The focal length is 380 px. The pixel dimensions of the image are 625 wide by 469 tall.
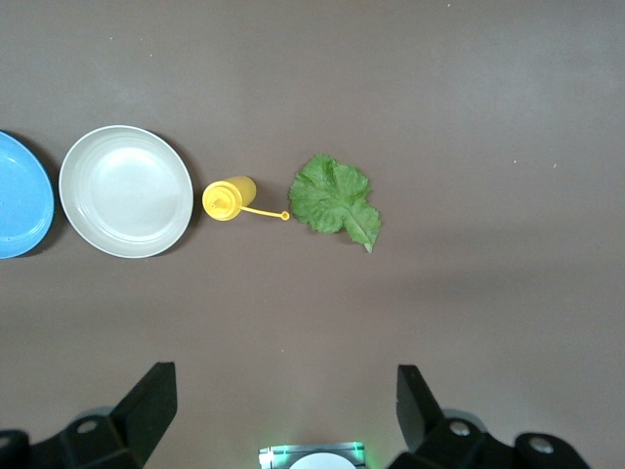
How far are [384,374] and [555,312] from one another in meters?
0.32

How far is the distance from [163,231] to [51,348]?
11.79 inches

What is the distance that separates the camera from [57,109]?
1.821 ft

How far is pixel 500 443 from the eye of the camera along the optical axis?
0.11 m

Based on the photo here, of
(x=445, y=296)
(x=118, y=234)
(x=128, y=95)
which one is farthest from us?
(x=445, y=296)

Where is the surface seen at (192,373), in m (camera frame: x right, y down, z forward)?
(-0.214, 0.241, 0.660)

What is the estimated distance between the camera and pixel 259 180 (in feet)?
1.92

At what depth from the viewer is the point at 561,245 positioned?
62.0 centimetres

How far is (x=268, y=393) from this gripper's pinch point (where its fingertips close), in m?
0.56

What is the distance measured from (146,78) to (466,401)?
75.7 centimetres

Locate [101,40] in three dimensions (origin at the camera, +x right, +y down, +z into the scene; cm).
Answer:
(-30.5, -27.9, 53.4)

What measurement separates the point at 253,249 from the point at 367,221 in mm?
188

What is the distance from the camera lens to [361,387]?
0.67 metres

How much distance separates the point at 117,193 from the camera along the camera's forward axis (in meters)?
0.58

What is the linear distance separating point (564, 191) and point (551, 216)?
0.04 m

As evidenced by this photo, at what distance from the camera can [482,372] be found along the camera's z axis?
0.67m

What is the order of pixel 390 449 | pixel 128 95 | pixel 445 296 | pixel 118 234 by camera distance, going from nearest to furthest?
pixel 128 95, pixel 118 234, pixel 445 296, pixel 390 449

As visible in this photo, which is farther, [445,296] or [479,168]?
[445,296]

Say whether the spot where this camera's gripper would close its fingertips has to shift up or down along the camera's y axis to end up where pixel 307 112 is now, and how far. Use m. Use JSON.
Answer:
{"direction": "up", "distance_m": 0.243}

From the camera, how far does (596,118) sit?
57.4 cm

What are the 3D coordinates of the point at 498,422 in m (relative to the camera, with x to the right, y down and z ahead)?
(0.342, 0.347, 0.697)

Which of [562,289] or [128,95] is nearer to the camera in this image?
[128,95]

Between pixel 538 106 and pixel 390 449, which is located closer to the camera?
pixel 538 106

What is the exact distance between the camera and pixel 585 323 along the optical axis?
65.4 cm

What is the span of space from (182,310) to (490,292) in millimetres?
521

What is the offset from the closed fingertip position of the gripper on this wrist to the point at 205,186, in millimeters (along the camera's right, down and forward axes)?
(-159, -137, 421)

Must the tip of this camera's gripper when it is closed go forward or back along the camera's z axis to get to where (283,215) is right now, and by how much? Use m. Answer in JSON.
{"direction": "forward", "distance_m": 0.407}
